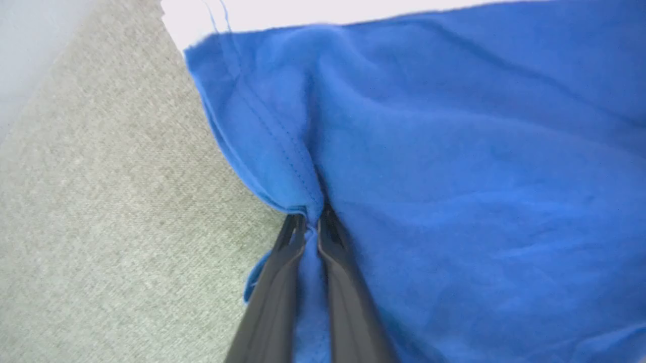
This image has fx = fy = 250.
The estimated depth of pixel (97, 293) from the camera is 127 mm.
The range from the camera to pixel (172, 57) is 115 mm.
Between pixel (130, 236) and pixel (420, 196), the one that comes first in depth is pixel (420, 196).
The depth of pixel (285, 12) is 109 mm.
The scene depth at pixel (458, 60) is 96 mm.
Pixel (49, 210) lies at roughly 129 mm from the camera.
The distance separating pixel (172, 57) and pixel (458, 60) is roughly 125 mm.
Pixel (420, 196) and pixel (285, 12) sit about 98 mm from each other.
